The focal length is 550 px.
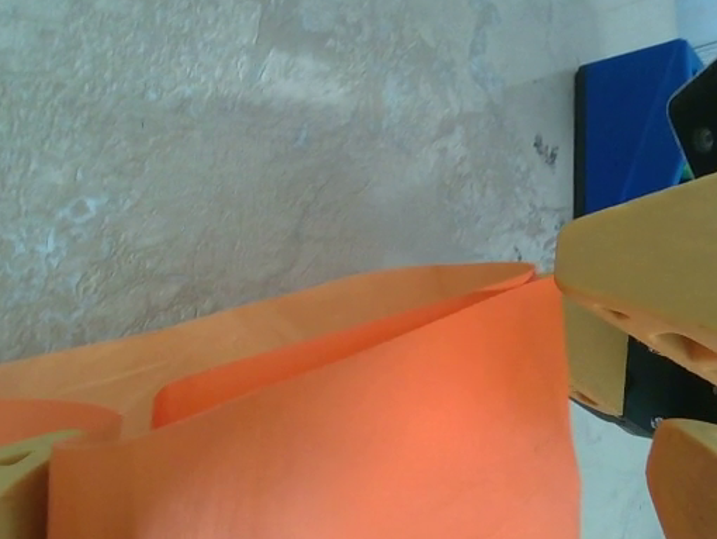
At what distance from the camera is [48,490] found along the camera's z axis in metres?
0.08

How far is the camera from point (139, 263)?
153 mm

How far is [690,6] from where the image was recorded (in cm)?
59.8

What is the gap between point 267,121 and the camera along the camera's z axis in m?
0.18

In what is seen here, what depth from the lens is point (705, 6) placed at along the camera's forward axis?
1.935 ft

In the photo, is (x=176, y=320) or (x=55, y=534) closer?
(x=55, y=534)

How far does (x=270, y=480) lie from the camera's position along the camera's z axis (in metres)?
0.08

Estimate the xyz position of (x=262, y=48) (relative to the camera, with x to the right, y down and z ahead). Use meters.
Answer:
(-0.033, -0.075, 0.183)

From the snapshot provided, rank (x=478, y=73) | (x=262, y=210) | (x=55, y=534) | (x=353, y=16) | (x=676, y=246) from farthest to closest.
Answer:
(x=478, y=73) → (x=353, y=16) → (x=262, y=210) → (x=676, y=246) → (x=55, y=534)

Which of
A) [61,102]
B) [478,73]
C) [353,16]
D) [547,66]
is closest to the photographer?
[61,102]

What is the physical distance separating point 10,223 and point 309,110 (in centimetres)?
10.5

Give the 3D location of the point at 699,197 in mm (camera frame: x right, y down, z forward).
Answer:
(63, -13, 99)

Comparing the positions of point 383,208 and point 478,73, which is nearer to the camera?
point 383,208

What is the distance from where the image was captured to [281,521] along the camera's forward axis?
85mm

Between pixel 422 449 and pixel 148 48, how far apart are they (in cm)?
13.2

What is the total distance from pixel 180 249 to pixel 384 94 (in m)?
0.11

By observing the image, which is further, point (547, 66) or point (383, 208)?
point (547, 66)

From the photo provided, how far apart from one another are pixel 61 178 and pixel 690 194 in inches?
5.65

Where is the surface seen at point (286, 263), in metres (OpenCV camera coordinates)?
(-0.025, -0.002, 0.188)

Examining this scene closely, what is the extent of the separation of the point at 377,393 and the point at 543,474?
67 mm

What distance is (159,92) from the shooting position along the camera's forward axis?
158 millimetres

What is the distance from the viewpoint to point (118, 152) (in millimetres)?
149

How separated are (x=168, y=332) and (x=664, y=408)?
168 mm
